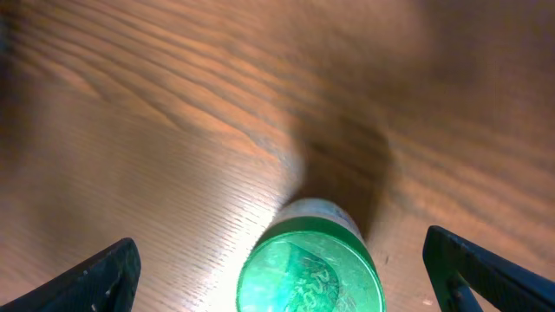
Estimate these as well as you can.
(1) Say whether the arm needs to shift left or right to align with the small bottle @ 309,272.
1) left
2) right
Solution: 2
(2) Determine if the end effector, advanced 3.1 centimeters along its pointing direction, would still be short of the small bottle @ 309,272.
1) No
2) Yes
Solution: 1
